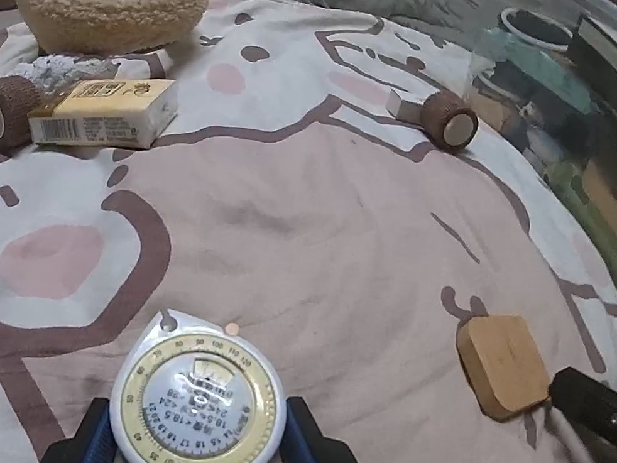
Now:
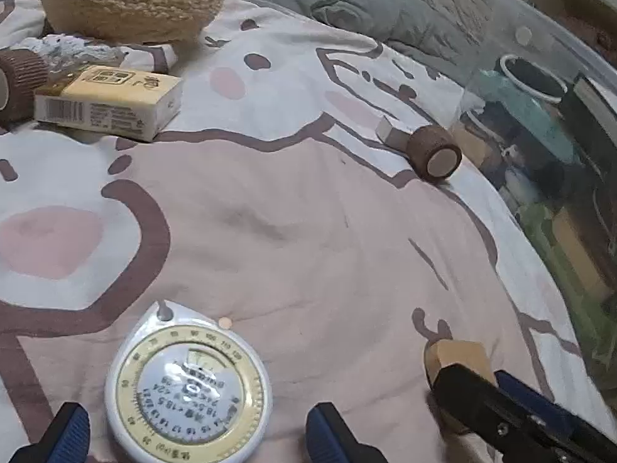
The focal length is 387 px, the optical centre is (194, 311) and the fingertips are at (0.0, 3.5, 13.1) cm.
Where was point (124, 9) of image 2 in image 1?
[107, 20]
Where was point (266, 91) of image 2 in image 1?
[267, 81]
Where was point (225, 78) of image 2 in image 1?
[223, 74]
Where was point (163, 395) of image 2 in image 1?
[169, 409]
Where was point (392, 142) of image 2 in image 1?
[404, 116]
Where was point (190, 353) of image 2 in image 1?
[196, 363]
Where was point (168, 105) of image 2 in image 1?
[162, 109]
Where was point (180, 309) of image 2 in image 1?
[184, 317]
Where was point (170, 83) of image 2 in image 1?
[161, 86]
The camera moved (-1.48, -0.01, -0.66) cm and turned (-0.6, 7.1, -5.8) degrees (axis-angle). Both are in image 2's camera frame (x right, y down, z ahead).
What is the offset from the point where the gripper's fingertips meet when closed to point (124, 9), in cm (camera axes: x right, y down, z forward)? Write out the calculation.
In image 1: (107, 20)
Lens distortion: too large to triangulate
Depth ≈ 18.9 cm
Right of the camera ≈ -4.5 cm
Down from the camera ≈ -19.4 cm
From the fingertips = (right, down, depth) − fingertips = (-4.5, -19.4, 18.9) − (0.0, 3.5, 13.1) = (-4.5, -22.9, 5.8) cm
Between the fingers? no
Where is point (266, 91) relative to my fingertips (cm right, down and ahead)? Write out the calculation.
In image 1: (267, 81)
Lens distortion: too large to triangulate
Depth ≈ 25.4 cm
Right of the camera ≈ 5.4 cm
Down from the camera ≈ -16.6 cm
From the fingertips = (right, down, depth) − fingertips = (5.4, -16.6, 25.4) − (0.0, 3.5, 13.1) = (5.4, -20.1, 12.3) cm
Between the fingers? no
